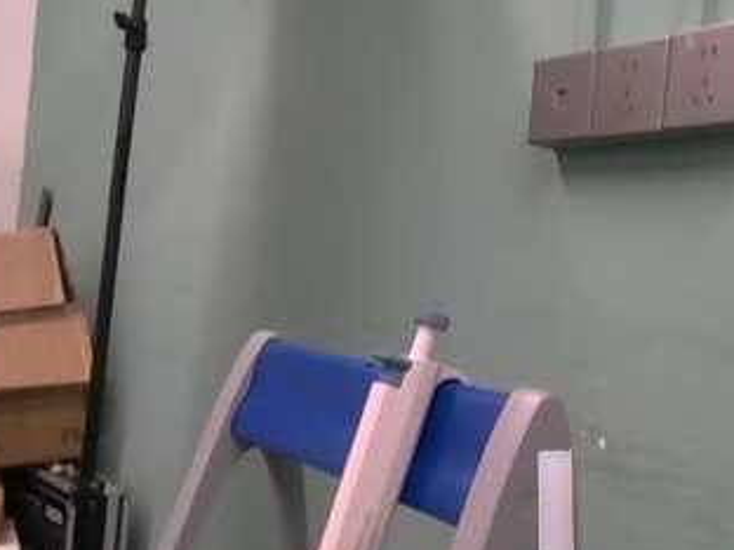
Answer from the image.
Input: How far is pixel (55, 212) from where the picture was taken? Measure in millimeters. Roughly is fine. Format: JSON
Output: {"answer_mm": 2412}
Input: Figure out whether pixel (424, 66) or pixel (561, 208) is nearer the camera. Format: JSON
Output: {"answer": "pixel (561, 208)"}
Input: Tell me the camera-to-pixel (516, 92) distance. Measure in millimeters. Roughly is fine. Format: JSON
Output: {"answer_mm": 1024}
